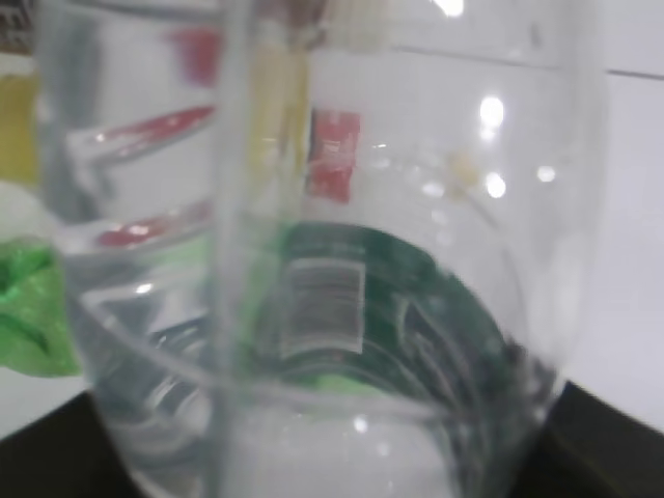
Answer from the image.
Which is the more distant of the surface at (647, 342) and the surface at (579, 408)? the surface at (647, 342)
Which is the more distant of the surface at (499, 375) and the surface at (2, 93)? the surface at (2, 93)
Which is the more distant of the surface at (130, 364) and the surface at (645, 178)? the surface at (645, 178)
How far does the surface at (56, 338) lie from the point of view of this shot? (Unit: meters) 0.214 meters
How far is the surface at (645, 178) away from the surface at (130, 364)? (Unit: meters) 0.333 meters
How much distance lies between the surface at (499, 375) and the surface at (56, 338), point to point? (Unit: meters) 0.193 meters
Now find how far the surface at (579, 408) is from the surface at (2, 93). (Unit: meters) 0.244 meters
